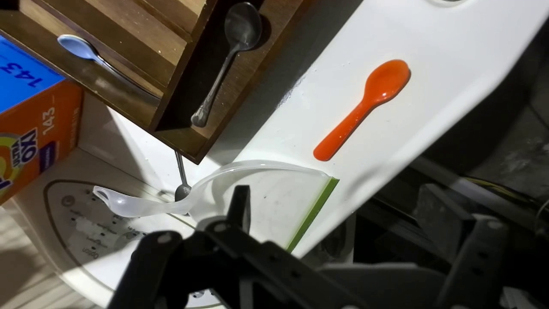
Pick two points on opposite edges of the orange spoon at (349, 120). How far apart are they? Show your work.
True size ≈ 15.0 cm
Edge pixels: (315, 158), (404, 61)
Size in the image = √((404 - 315)² + (158 - 61)²) = 132 px
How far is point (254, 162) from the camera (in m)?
0.431
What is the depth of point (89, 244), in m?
0.478
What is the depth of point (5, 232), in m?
0.682
